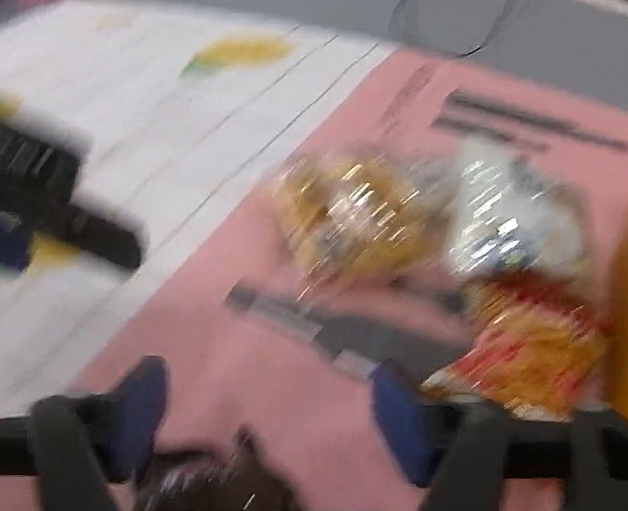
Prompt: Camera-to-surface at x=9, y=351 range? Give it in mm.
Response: About 271 mm

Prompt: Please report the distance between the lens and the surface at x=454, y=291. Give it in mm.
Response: About 324 mm

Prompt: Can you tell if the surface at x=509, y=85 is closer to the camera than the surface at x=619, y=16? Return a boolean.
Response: True

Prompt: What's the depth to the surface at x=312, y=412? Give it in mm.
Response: About 260 mm

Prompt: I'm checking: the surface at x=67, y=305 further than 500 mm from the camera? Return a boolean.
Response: False

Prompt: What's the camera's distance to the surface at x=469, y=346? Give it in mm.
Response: About 293 mm

